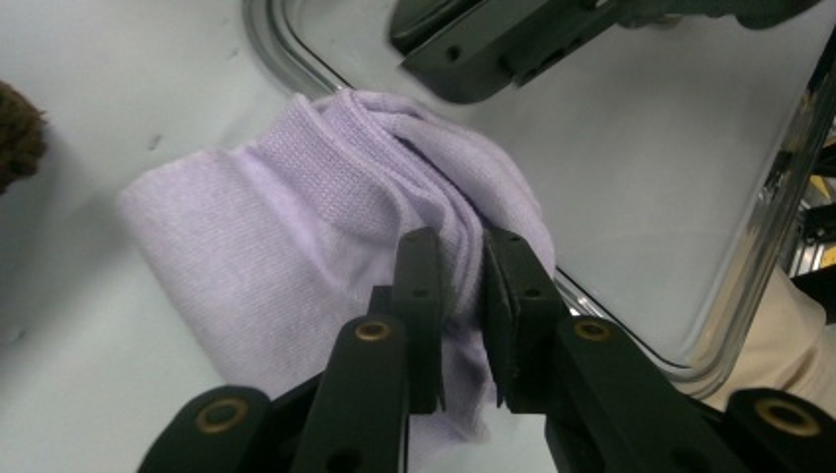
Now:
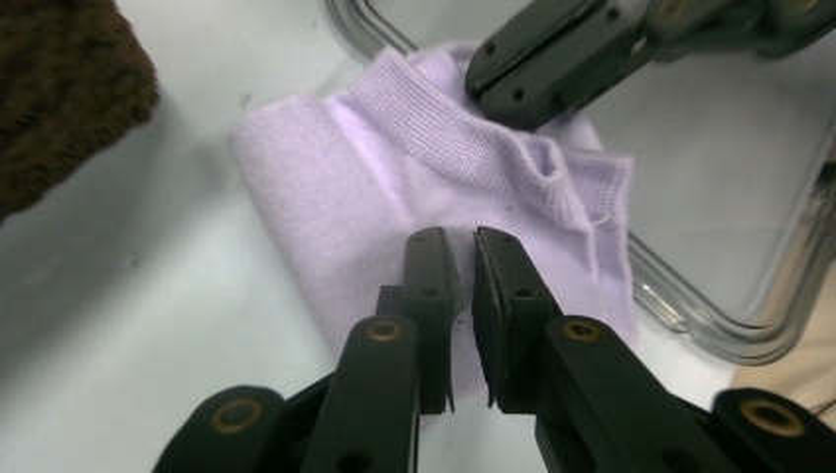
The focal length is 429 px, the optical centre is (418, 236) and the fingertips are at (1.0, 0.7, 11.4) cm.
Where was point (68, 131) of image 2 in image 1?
out of view
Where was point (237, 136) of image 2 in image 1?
[132, 199]
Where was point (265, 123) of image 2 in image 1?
[167, 182]
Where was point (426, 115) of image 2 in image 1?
[339, 178]
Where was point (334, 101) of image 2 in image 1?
[243, 153]
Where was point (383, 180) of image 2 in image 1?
[302, 238]
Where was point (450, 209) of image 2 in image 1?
[369, 266]
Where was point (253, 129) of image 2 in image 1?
[152, 189]
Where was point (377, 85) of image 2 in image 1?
[286, 140]
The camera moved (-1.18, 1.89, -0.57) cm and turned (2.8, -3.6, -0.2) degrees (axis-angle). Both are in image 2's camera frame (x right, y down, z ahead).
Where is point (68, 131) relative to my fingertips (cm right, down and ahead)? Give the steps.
In image 1: out of view, so can't triangulate
Depth by eye ≈ 9.5 cm
Right of the camera = (x - centre x) * depth / focal length = (68 - 418) * 9.5 / 429 = -7.8 cm
Down from the camera = (y - centre y) * depth / focal length = (131 - 236) * 9.5 / 429 = -2.3 cm
Offset = (right, down, depth) - fingertips = (-7.8, -2.3, 9.5) - (1.0, 0.7, 11.4) = (-8.8, -3.0, -1.9) cm
Between the fingers? no
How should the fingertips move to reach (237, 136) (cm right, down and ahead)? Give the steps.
In image 1: (132, 199)
Lens distortion: small
Without the rotation = (132, 199) rotated by (-2.8, 3.6, 0.2) degrees = (170, 220)
Disparity in y = 220 - 136 = 84 px
Pixels from centre = 220 - 236 = -16 px
Depth = (focal length * move down - pixels from centre * move ahead) / disparity = (429 * 1.89 - (-16) * (-0.57)) / 84 = (810.81 - 9.12) / 84 = 801.69 / 84 = 9.5 cm
Right of the camera = (x - centre x) * depth / focal length = (237 - 418) * 9.5 / 429 = -4.0 cm
Down from the camera = (y - centre y) * depth / focal length = (136 - 236) * 9.5 / 429 = -2.2 cm
Offset = (right, down, depth) - fingertips = (-4.0, -2.2, 9.5) - (1.0, 0.7, 11.4) = (-5.0, -2.9, -1.9) cm
Between the fingers? no
